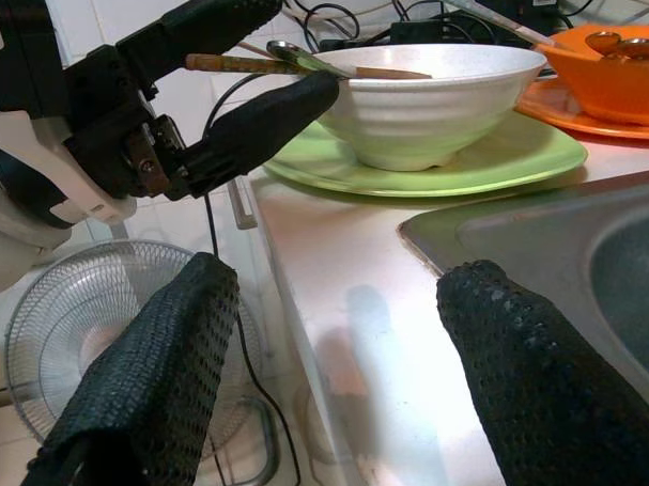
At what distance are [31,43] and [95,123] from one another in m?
0.038

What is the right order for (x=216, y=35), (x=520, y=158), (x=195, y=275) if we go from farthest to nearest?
(x=520, y=158) > (x=216, y=35) > (x=195, y=275)

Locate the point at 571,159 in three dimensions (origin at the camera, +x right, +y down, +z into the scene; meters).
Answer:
(0.146, -0.050, 0.254)

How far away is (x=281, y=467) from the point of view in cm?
94.3

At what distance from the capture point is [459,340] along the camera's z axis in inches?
3.62

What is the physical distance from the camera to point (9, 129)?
13.1cm

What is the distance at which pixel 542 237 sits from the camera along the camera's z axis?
212 millimetres

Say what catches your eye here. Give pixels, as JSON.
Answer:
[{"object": "floor fan", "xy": [78, 329]}]

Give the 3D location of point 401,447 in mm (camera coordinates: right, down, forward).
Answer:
(22, 58, 122)

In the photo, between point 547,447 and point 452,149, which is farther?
point 452,149

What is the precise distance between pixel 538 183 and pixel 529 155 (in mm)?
33

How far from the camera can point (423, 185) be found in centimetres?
26.1

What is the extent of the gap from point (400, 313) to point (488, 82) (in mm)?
128

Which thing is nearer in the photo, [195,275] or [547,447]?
[547,447]

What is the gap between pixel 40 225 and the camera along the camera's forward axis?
0.582ft

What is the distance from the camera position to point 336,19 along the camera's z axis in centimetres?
76.3

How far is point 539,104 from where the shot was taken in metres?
0.404

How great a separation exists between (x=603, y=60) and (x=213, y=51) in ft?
0.890
